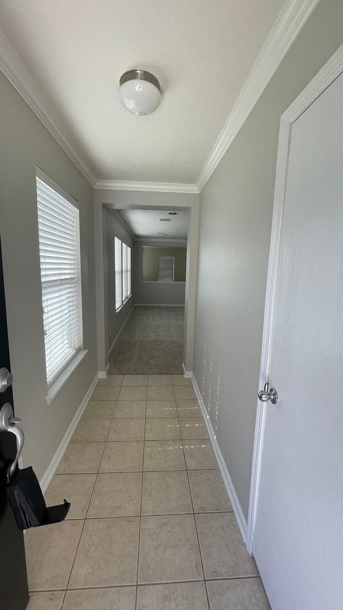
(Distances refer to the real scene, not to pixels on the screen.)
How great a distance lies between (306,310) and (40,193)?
1.67 meters

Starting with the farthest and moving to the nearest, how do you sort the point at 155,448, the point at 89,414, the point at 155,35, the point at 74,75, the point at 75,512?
the point at 89,414
the point at 155,448
the point at 75,512
the point at 74,75
the point at 155,35

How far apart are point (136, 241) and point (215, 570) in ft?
26.8

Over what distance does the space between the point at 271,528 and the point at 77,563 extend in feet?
3.18

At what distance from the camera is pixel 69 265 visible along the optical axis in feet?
7.25

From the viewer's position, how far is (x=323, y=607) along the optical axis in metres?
0.73

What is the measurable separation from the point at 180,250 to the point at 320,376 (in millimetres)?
8351

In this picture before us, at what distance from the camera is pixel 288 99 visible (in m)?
0.97

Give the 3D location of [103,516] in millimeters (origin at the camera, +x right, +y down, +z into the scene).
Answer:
(-402, 1245, 1456)

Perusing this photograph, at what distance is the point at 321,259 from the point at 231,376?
1.07 meters

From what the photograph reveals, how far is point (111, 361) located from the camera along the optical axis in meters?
3.83

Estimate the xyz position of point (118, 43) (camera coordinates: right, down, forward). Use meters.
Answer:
(-0.23, -1.12, 1.06)

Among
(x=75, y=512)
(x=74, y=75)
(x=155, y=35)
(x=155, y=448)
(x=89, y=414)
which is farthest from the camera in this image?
(x=89, y=414)

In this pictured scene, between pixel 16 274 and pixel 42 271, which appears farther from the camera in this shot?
pixel 42 271

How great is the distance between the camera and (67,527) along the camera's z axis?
1.40 m

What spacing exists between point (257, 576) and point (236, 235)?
5.89 feet

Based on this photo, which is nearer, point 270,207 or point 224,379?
point 270,207

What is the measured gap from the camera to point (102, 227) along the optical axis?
9.71 feet

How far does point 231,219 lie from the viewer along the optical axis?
168 centimetres

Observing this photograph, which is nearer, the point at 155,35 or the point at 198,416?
the point at 155,35

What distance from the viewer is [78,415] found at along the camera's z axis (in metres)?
2.35

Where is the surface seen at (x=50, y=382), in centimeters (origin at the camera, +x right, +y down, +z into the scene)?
(-89, 57, 182)

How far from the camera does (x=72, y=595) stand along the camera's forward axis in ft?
3.61
